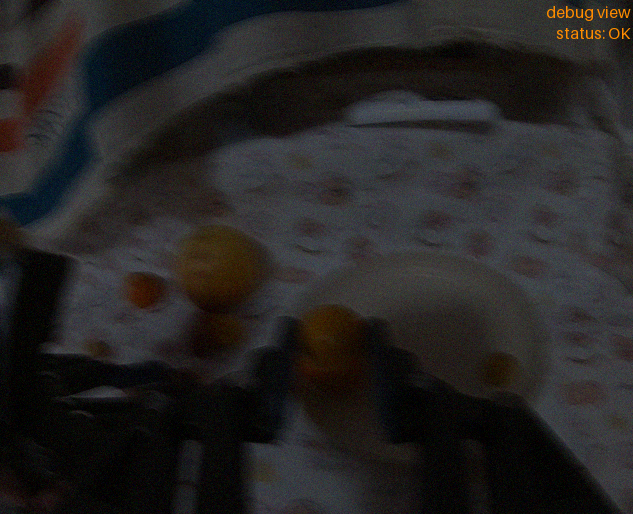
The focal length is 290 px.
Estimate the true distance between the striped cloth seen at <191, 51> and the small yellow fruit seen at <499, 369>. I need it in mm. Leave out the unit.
358
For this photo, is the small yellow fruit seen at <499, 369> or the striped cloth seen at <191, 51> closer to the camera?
small yellow fruit
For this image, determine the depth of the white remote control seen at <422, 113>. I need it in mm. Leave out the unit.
218
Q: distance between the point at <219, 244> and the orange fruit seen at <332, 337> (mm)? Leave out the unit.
185
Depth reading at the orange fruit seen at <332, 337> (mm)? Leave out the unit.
110
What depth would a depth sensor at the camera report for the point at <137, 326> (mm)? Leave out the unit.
289
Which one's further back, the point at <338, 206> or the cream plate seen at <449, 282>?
point at <338, 206>
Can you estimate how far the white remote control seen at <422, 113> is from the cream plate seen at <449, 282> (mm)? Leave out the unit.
154
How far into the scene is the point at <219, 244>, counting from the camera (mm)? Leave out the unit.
262
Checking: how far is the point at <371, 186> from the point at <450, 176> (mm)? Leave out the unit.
79
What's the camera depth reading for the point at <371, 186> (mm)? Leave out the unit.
274
